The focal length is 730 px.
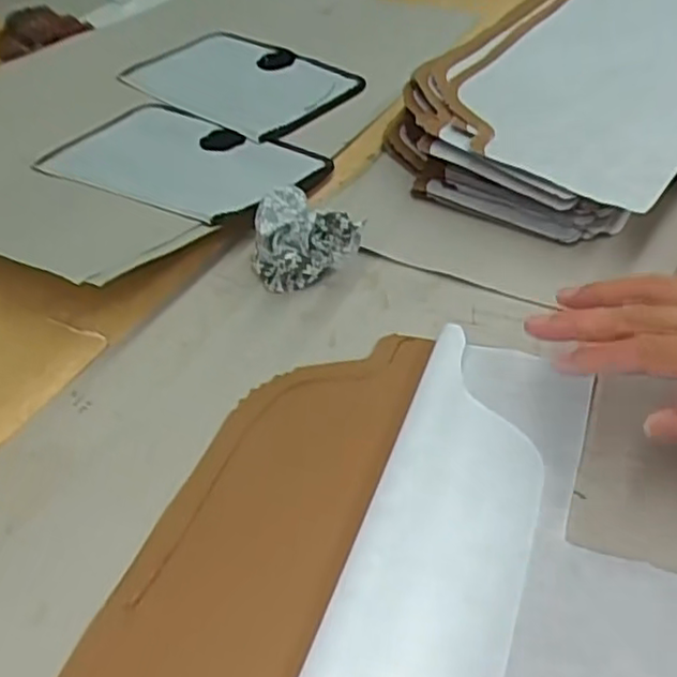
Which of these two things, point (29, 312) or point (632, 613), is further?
point (29, 312)

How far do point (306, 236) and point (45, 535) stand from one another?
0.233m

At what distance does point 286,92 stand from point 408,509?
18.51 inches

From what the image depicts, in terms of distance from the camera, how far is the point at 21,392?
0.438m

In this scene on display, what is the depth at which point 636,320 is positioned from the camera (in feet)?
1.125

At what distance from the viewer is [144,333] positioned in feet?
1.520

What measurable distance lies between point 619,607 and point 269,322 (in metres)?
0.258

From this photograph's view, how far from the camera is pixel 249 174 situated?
1.876 ft

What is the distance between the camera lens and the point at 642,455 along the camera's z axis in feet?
1.181

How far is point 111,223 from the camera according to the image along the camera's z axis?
52.1cm

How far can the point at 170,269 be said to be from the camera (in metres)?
0.488

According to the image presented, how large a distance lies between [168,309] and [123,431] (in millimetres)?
97

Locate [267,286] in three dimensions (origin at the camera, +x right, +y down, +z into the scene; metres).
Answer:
(-0.047, -0.035, 0.482)

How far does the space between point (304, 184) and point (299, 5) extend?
321 millimetres

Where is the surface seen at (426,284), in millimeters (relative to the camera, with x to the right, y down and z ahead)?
(57, -35, 469)

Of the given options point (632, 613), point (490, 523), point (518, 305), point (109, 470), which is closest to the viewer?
point (632, 613)

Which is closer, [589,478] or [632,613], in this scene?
[632,613]

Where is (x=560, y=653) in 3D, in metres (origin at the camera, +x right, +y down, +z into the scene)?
(0.092, 0.130, 0.300)

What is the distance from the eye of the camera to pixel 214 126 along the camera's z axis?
24.47 inches

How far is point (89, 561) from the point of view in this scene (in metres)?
0.353

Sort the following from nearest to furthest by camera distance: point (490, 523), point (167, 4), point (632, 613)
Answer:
point (632, 613), point (490, 523), point (167, 4)

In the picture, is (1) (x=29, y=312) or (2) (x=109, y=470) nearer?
(2) (x=109, y=470)

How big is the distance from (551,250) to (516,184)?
1.93 inches
